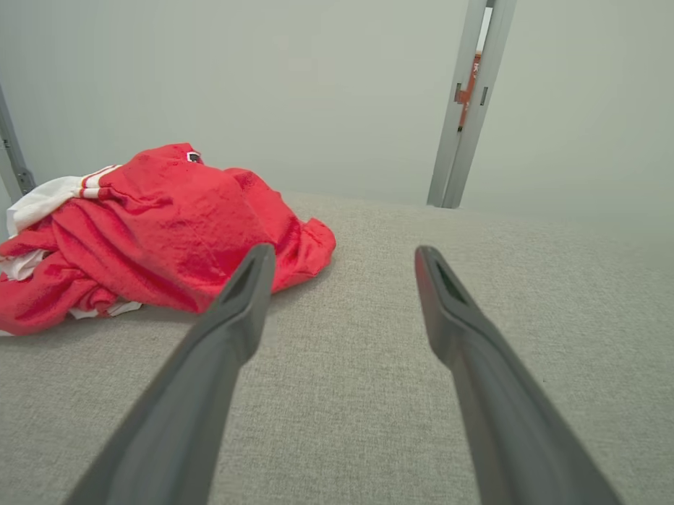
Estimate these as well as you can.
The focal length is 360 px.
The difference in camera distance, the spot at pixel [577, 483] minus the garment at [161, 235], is -0.182m.
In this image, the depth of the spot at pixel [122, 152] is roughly 0.789m.
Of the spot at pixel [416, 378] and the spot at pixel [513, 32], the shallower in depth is the spot at pixel [416, 378].
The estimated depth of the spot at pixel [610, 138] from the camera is 0.692m.
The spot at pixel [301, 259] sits 0.300m from the camera.
